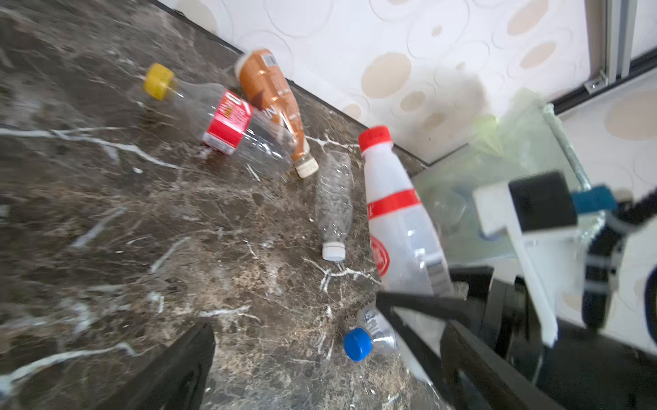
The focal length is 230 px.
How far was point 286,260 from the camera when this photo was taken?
0.292 meters

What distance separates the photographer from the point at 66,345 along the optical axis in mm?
158

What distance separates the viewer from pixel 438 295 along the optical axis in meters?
0.184

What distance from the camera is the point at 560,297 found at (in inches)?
5.52

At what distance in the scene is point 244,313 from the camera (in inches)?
9.40

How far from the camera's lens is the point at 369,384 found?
0.312 m

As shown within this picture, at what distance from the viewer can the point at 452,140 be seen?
716 millimetres

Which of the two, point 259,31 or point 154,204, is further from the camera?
point 259,31

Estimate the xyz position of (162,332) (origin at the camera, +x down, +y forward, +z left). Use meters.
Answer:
(0.100, 0.192, 0.137)

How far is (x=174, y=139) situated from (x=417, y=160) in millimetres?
648

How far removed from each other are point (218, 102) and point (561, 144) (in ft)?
1.447

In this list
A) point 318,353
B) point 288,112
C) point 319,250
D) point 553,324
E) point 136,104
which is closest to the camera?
point 553,324

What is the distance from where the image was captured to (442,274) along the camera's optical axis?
18.4 centimetres

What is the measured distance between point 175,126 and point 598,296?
1.215 ft

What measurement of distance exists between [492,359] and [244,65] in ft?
1.121

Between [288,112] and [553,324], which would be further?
[288,112]

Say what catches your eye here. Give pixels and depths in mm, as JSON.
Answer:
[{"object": "white bottle", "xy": [394, 228], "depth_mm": 193}]

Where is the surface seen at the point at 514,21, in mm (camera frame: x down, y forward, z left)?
(-308, 410, -336)
